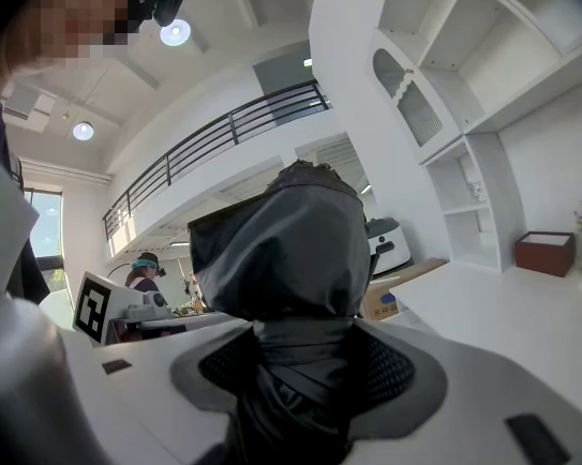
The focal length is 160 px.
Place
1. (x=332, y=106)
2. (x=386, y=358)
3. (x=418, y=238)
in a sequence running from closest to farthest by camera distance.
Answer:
1. (x=386, y=358)
2. (x=418, y=238)
3. (x=332, y=106)

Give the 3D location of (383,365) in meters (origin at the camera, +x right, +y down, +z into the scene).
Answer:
(0.045, 0.067, 0.058)

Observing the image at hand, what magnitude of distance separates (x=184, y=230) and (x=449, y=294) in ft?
16.34

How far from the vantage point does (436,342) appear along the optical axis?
1.95 inches

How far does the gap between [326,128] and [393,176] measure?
4.296 feet

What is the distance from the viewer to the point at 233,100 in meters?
2.50

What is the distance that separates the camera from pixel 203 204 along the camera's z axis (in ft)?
10.57

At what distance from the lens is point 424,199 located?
36.68 inches

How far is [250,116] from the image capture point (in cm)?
245.5

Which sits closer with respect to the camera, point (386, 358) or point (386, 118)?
point (386, 358)

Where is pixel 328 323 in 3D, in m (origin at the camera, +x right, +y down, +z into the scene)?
(0.021, 0.053, 0.084)

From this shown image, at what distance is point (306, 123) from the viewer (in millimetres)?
2075

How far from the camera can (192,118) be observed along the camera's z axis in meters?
2.64

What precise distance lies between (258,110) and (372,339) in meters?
3.23

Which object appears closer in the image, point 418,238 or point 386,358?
point 386,358

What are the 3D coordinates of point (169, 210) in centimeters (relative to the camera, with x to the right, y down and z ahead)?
(-205.1, -39.0, 244.4)

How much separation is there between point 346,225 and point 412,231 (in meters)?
1.57

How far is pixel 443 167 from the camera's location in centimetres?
55.0

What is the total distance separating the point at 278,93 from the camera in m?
2.33

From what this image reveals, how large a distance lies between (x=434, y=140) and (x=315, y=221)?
0.74m

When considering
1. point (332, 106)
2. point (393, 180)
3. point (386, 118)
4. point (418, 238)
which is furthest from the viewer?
point (332, 106)

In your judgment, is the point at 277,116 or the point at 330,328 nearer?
the point at 330,328

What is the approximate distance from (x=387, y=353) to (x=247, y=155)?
2516 mm
